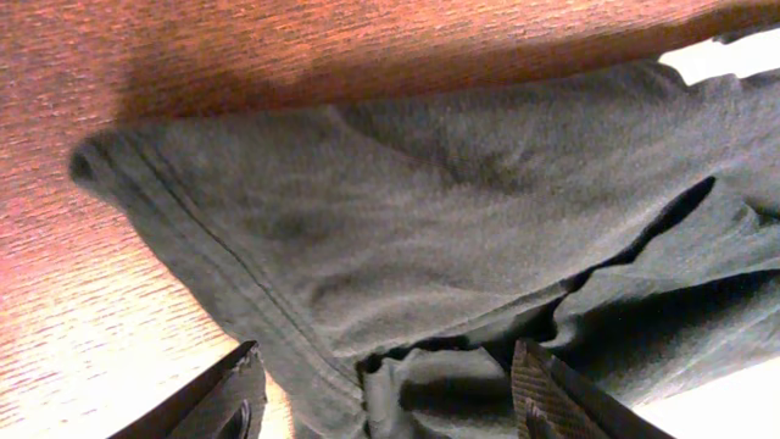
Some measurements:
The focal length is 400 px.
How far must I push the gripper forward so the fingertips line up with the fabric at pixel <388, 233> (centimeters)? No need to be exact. 5 centimeters
